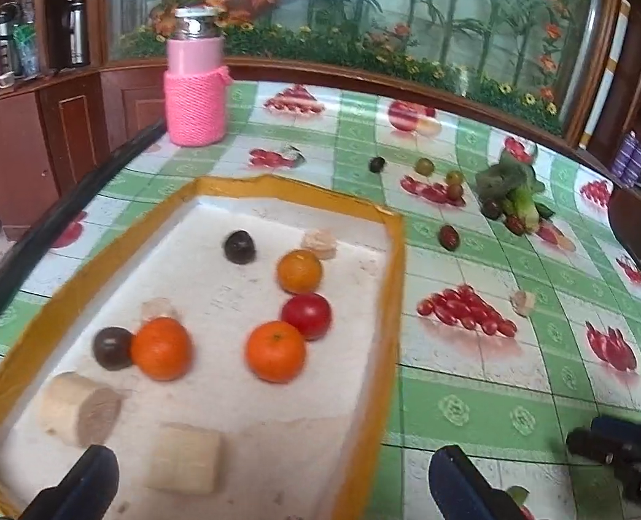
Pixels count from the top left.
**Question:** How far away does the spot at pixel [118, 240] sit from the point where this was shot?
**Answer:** 23.4 cm.

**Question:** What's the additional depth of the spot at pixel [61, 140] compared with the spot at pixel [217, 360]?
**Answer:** The gap is 92.2 cm.

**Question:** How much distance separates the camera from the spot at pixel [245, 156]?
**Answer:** Depth: 44.6 cm.

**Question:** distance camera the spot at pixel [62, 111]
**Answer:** Looks like 107.5 cm.

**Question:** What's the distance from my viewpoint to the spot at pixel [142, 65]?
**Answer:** Its depth is about 109.6 cm.

